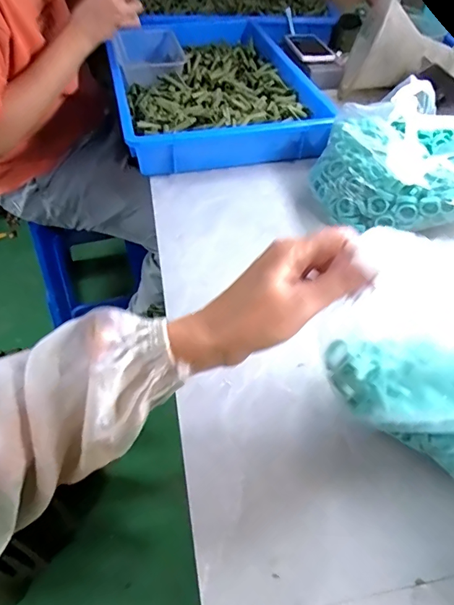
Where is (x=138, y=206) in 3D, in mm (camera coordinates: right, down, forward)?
(-194, -210, 935)

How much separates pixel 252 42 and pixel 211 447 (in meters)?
0.974

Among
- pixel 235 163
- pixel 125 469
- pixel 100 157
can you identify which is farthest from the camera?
pixel 125 469

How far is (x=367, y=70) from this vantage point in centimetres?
86.5

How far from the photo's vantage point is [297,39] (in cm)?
108.4

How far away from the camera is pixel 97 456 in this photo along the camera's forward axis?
0.931 feet

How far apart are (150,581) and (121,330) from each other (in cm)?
93.0

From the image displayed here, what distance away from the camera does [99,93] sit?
1047mm

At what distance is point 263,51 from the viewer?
3.289 feet

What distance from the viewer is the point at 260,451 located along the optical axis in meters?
0.403

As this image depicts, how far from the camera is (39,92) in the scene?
2.642 ft

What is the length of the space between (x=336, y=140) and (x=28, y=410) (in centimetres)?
58.8

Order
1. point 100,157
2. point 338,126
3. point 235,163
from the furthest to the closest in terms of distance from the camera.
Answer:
point 100,157 > point 235,163 > point 338,126

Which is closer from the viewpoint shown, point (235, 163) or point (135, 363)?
point (135, 363)

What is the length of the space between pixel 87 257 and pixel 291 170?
112.1 centimetres

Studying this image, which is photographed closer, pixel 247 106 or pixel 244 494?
pixel 244 494

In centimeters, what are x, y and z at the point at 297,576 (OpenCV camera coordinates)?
(5.7, 22.4, 35.0)

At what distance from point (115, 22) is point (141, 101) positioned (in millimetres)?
141

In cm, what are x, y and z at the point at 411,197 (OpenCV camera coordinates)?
(25.0, -14.2, 58.0)

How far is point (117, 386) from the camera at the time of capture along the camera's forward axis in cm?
27.7

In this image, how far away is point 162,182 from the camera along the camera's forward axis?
72.5 cm

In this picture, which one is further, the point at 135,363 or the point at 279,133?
the point at 279,133

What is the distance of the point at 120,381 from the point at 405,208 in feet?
1.573
